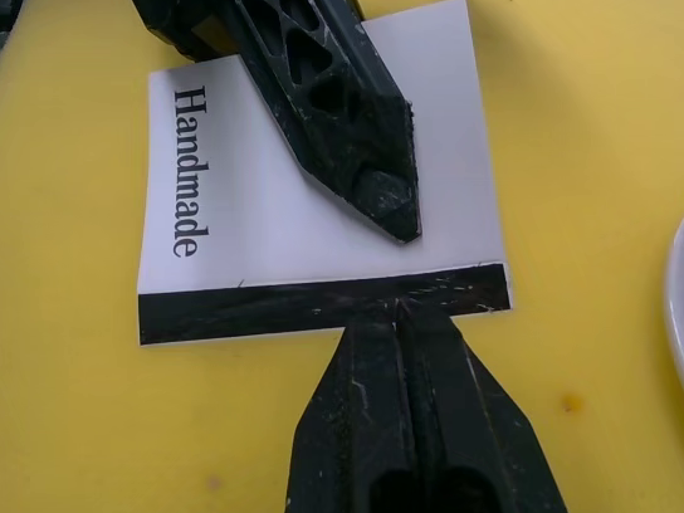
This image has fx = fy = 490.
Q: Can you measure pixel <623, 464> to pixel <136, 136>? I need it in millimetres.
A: 141
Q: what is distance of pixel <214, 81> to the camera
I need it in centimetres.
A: 13.3
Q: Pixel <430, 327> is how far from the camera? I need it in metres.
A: 0.081
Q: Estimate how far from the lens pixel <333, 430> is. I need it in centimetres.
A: 6.4
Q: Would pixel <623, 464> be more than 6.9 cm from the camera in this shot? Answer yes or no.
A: yes
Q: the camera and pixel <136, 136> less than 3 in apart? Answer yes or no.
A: no
